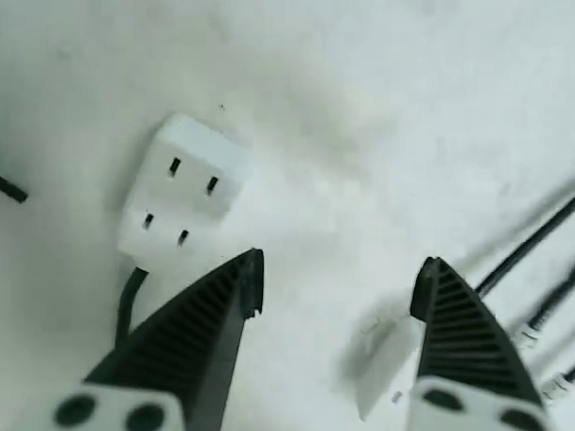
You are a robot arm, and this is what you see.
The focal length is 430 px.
Subtracting the depth of the outlet socket at [182, 185] from that of the loose white plug at [385, 363] gives 3.2 cm.
The depth of the table at [407, 98] is 13.6 cm.
The segment joining the surface at [40, 206] and the outlet socket at [182, 185] has a length of 5.7 cm.
The photo places the surface at [235, 185] at a depth of 14.3 cm.
Of the surface at [468, 70] and the surface at [40, 206], the one with the larger depth is the surface at [40, 206].
Of the surface at [539, 23] and the surface at [533, 409], the one nearer the lens is the surface at [533, 409].
